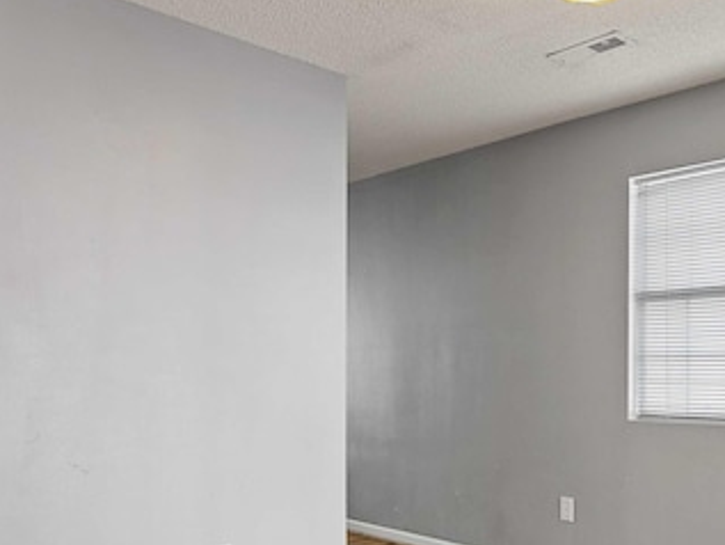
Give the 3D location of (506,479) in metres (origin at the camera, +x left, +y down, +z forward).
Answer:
(-0.87, 1.26, 4.68)

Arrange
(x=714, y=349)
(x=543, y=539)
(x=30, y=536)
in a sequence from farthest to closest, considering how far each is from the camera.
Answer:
(x=543, y=539) > (x=714, y=349) > (x=30, y=536)

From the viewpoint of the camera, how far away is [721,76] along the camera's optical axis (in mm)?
3690

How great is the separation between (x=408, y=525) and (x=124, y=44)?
3523 mm

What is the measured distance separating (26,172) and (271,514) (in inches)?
64.8

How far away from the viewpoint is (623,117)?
421 cm

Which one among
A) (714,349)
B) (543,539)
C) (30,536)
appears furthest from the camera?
(543,539)

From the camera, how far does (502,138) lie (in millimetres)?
4895

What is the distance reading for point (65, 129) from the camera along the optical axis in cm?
313

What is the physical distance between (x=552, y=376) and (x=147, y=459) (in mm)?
2295

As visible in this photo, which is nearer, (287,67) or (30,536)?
(30,536)

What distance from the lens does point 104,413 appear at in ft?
10.2

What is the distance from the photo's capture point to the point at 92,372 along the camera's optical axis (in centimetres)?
310

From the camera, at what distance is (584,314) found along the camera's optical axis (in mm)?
4318

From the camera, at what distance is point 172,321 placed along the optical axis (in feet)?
10.9

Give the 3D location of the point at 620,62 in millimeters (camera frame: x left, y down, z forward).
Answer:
(-1186, -955, 3607)

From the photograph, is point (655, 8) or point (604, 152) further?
point (604, 152)

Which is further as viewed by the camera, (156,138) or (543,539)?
(543,539)

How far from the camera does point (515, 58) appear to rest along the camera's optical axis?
3.65 m

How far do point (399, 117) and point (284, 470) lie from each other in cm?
207

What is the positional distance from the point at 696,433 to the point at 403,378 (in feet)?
7.60

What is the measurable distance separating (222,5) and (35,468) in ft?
6.03

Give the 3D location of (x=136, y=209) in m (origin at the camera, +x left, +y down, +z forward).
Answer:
(0.84, -0.23, 3.26)
